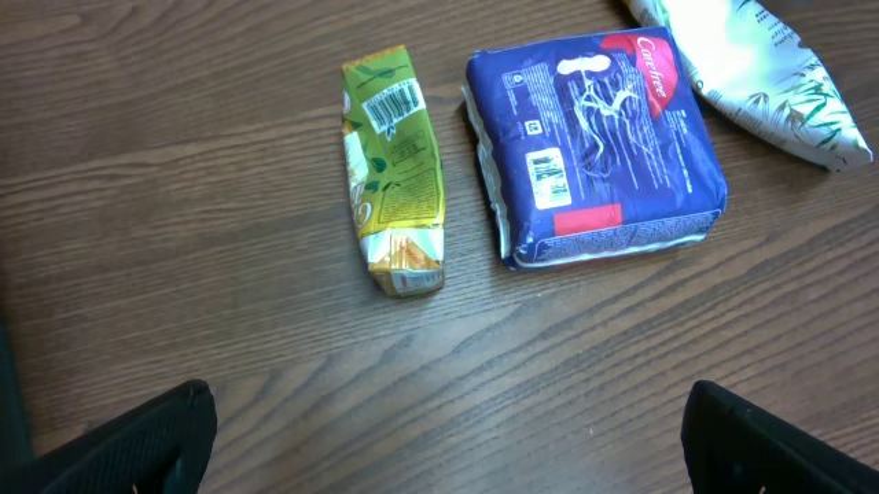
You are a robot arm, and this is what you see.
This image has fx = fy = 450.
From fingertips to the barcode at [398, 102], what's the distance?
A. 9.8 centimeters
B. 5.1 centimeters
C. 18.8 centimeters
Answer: C
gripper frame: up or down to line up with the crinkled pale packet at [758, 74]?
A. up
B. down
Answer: A
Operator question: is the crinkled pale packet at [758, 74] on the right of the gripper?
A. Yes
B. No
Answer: A
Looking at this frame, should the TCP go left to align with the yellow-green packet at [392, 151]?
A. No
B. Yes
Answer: B
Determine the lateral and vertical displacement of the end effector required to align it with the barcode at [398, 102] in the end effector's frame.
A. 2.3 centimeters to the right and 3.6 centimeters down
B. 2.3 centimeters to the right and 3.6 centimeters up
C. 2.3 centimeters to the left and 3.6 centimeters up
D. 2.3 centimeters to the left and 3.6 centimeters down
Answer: C
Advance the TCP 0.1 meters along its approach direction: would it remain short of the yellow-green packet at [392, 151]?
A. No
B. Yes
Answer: B
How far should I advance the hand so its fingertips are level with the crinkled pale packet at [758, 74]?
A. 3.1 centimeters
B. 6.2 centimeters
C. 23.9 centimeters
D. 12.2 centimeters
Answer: C
